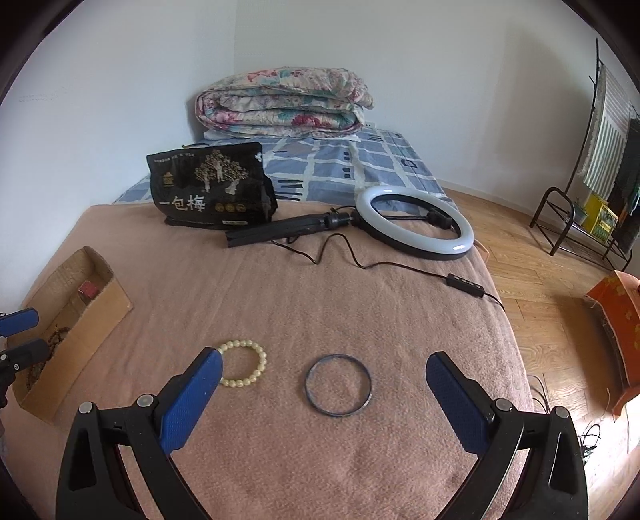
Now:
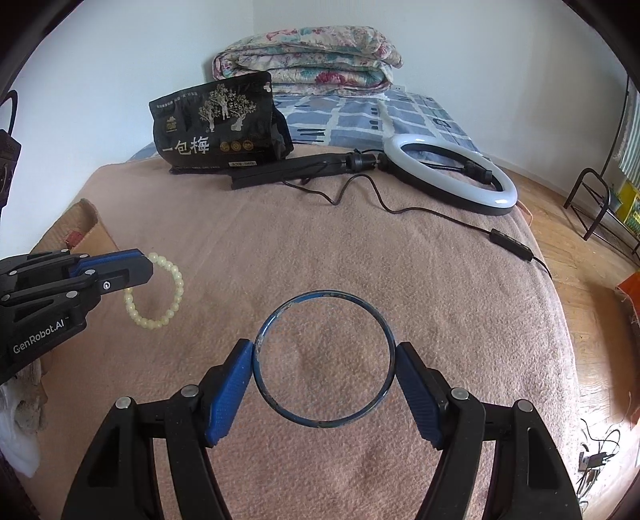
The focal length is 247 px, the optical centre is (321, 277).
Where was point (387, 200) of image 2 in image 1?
[359, 257]
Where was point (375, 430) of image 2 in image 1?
[361, 435]
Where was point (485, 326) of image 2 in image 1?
hidden
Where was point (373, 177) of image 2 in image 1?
[347, 235]
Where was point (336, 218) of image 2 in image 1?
[318, 276]
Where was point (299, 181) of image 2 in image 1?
[285, 239]
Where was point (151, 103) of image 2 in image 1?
[148, 156]
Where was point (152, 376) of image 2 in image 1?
hidden
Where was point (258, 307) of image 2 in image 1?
[265, 353]
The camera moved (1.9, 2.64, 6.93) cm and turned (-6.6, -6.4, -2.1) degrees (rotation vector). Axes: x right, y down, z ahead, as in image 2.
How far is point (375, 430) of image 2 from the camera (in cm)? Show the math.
Same point in image 1: (361, 435)
Lens distortion: too large to triangulate
Depth ≈ 14.1 cm
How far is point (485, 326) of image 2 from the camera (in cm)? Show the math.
Same point in image 1: hidden, so can't triangulate
Depth ≈ 18.6 cm
